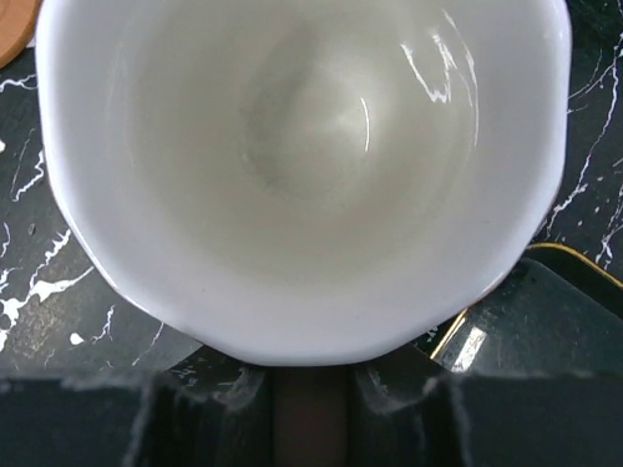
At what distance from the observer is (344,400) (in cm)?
9.4

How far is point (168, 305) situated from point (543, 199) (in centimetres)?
6.6

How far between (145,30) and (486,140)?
0.213 feet

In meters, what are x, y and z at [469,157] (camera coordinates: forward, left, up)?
(0.093, -0.030, 0.015)

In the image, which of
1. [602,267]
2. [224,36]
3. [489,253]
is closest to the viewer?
[489,253]

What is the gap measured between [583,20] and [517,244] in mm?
200

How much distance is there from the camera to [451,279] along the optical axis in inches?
3.33

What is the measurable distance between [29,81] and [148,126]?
154 mm

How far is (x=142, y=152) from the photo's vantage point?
91 mm

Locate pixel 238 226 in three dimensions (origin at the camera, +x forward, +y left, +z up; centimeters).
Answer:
(10.6, 1.6, 0.2)

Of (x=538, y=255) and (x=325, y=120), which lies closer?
(x=325, y=120)

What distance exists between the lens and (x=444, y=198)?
3.77 inches

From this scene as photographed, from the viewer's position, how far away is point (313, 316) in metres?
0.09

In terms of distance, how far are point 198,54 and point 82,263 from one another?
0.496 feet

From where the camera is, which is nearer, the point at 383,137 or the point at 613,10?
the point at 383,137

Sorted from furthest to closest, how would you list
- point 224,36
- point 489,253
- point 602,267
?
point 602,267 → point 224,36 → point 489,253

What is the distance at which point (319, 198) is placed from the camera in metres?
0.12

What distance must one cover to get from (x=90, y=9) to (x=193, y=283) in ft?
0.16

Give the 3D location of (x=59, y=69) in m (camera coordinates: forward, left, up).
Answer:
(0.076, 0.039, 0.026)

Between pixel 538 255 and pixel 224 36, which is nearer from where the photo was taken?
pixel 224 36

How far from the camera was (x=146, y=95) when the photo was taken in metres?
0.09

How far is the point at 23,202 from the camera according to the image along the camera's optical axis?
0.702 feet

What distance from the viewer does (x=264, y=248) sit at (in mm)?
104
